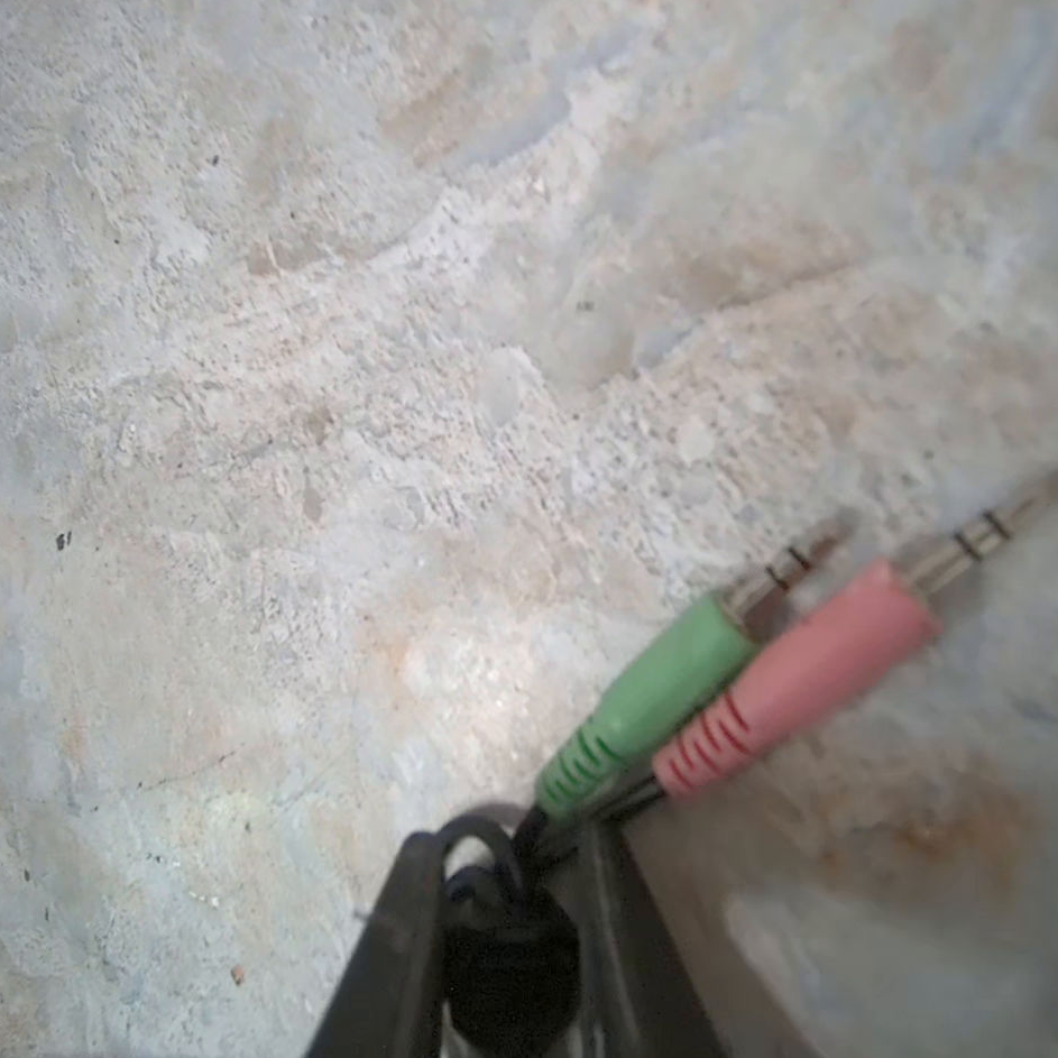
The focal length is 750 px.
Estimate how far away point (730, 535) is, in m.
0.090
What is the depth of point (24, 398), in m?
0.198
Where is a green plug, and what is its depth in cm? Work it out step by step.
Position in the image: (701, 650)
Opposite edges: (541, 810), (830, 522)
Span in pixels = √((830 - 541)² + (810 - 522)²) = 408 px
Actual span ≈ 5.0 cm
Depth = focal length · actual span / span in pixels = 750 · 5.0 / 408 = 9.2 cm
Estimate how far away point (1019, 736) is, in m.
0.073
